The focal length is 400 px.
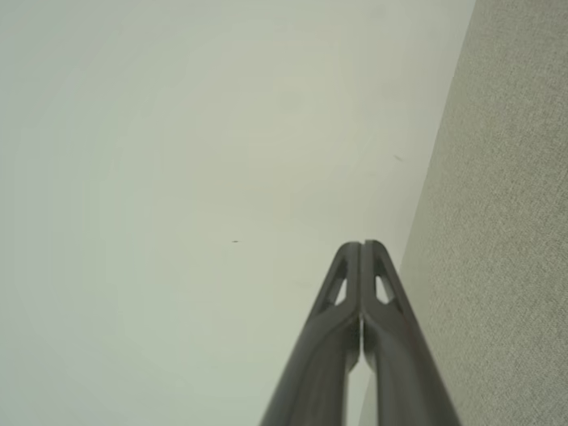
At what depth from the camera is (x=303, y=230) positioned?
0.669m

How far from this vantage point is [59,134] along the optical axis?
2.156ft

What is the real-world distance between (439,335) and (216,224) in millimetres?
451

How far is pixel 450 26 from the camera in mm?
506

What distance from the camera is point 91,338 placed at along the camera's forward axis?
0.829 metres

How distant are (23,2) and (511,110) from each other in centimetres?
61.2

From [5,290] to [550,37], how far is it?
0.905 metres

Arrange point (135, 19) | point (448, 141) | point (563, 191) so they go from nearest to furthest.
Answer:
point (563, 191), point (448, 141), point (135, 19)

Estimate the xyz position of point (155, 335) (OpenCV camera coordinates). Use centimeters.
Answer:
(-24.1, 23.5, 80.9)

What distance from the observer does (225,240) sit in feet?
2.289

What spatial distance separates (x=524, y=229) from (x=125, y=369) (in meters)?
0.847

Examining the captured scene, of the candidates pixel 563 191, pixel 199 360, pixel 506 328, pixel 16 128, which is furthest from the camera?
pixel 199 360

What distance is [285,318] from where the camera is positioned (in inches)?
29.70

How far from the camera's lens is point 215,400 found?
874 mm

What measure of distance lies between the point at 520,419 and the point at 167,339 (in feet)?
2.380

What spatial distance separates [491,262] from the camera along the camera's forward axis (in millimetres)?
248

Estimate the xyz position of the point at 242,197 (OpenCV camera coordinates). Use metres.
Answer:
(-0.063, -0.023, 0.659)

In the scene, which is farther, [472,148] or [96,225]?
[96,225]

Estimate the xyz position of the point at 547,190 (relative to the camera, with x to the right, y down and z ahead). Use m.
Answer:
(0.145, -0.014, 0.196)

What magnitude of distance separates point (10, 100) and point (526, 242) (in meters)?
0.695

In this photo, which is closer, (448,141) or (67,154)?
(448,141)

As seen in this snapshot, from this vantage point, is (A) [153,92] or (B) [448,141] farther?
(A) [153,92]

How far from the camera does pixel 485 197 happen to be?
272 mm
